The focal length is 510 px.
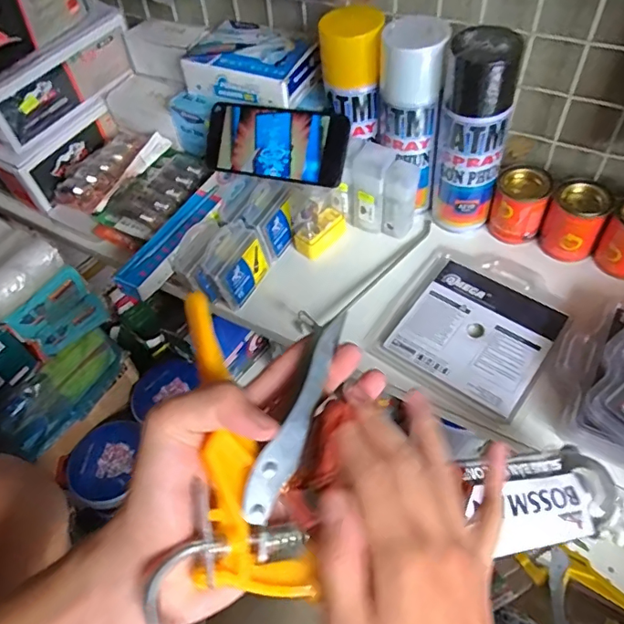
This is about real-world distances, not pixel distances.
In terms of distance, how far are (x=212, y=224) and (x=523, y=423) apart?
0.371 m

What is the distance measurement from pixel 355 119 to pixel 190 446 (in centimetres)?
41.5

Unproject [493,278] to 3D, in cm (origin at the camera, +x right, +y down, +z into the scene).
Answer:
(19.2, -3.5, 54.0)

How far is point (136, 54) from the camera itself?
2.258 feet

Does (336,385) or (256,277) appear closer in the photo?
(336,385)

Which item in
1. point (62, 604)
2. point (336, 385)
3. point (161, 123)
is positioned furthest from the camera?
point (161, 123)

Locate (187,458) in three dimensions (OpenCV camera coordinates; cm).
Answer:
(-5.9, 7.0, 24.3)

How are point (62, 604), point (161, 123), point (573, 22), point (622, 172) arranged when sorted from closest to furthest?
1. point (62, 604)
2. point (573, 22)
3. point (622, 172)
4. point (161, 123)

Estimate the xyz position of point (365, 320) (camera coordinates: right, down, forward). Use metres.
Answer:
(0.055, 0.009, 0.529)

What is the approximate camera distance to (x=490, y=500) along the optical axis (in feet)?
0.936

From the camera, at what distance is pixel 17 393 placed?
57.3 centimetres

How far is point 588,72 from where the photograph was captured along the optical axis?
485 mm

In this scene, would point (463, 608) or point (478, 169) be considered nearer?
point (463, 608)

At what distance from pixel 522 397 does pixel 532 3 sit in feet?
1.217

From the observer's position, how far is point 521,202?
1.731 ft

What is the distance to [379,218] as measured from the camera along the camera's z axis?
57.9 cm

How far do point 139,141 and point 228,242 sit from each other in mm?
216

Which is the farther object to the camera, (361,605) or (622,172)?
(622,172)

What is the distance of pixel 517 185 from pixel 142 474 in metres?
0.472

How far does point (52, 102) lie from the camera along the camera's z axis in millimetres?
621

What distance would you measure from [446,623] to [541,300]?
0.364 m

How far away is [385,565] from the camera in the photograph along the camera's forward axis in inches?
9.39

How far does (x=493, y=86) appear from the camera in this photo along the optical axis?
448 millimetres
